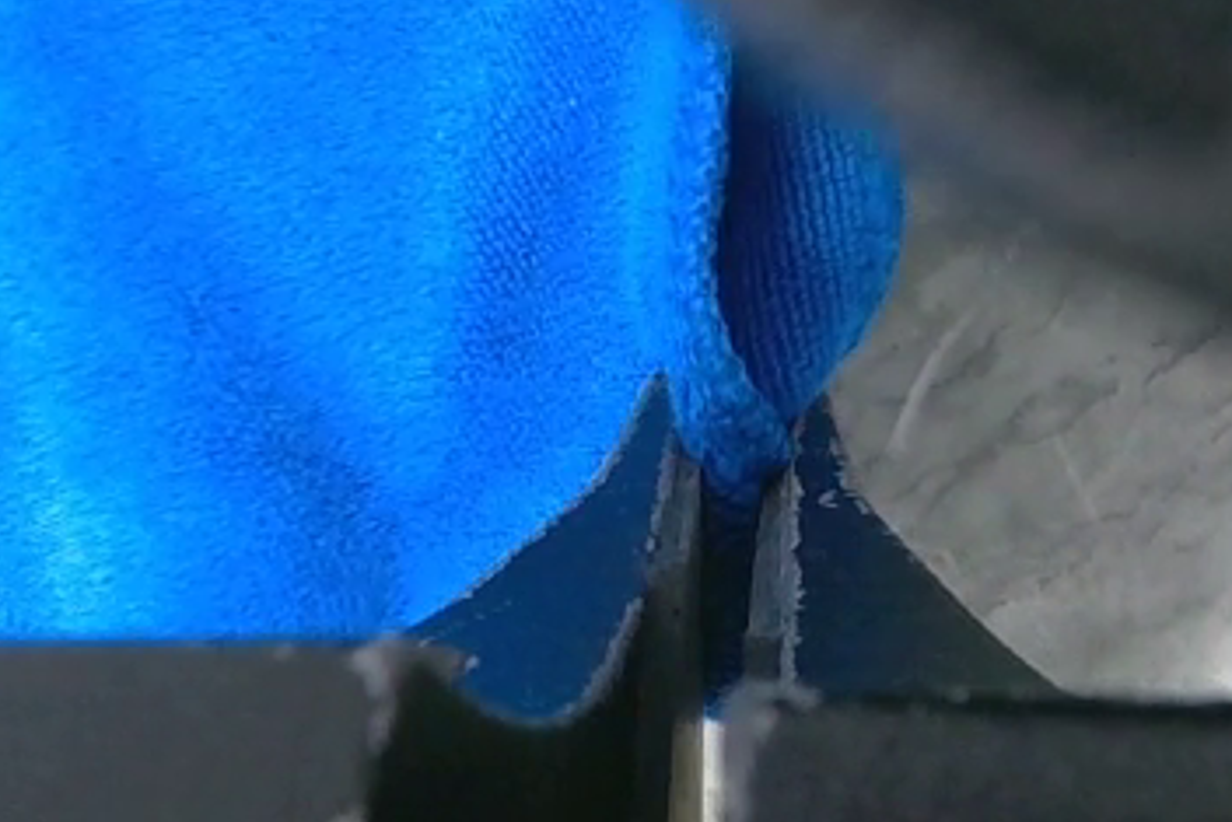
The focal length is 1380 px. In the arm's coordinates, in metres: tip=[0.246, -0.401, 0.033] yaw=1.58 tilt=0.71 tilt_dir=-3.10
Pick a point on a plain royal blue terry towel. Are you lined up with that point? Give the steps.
Plain royal blue terry towel: at (222, 208)
Going straight down, the gripper lands at: (763, 386)
Error right in the picture ~ -0.061 m
Error up in the picture ~ 0.020 m
Picture right, in the arm's axes = (cos(yaw), sin(yaw)) = (cos(1.58), sin(1.58)) = (-0.009, 1.000)
Picture up, in the arm's axes = (-sin(yaw), cos(yaw)) = (-1.000, -0.009)
Move = error right * picture right + error up * picture up = -0.061 * (-0.009, 1.000) + 0.020 * (-1.000, -0.009) = (-0.019, -0.061) m
Target = tip + move = (0.246, -0.401) + (-0.019, -0.061) = (0.227, -0.462) m
Length of the move = sqrt((-0.019)**2 + (-0.061)**2) = 0.064 m
Lined up (within 0.02 m)? 0.064 >= 0.02, so no
